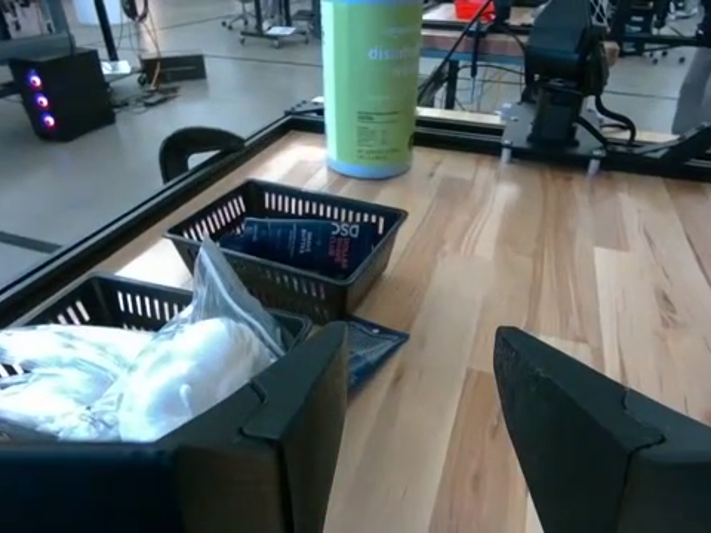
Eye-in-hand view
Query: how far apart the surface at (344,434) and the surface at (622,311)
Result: 23.5 centimeters
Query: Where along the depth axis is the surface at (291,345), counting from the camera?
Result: 26.1 centimeters
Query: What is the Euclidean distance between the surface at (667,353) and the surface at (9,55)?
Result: 375.5 centimeters
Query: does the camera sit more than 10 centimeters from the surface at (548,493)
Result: nope
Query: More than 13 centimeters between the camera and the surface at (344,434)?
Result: yep
